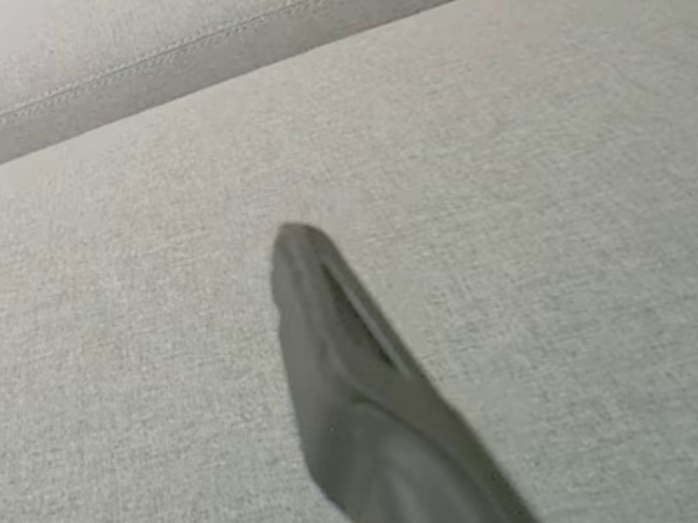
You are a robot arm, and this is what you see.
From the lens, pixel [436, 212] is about 31 centimeters away.
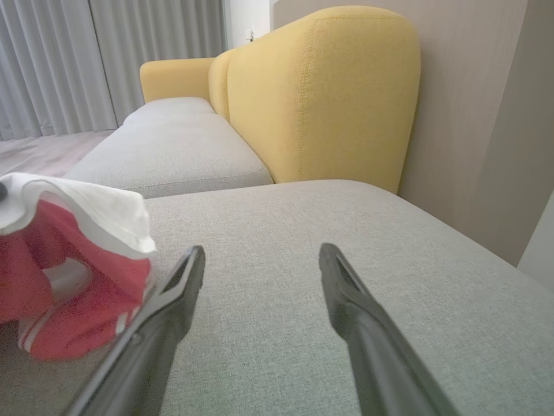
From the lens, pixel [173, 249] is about 32 centimeters away.
